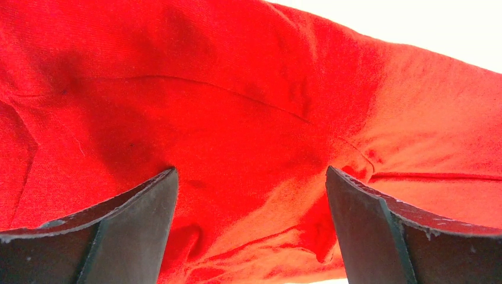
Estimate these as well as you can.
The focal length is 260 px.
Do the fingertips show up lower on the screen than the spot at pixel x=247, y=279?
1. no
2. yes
1.
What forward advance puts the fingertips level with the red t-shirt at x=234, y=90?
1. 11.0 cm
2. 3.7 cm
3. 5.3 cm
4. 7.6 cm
2.
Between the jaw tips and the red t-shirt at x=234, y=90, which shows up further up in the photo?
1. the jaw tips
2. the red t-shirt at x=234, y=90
2.
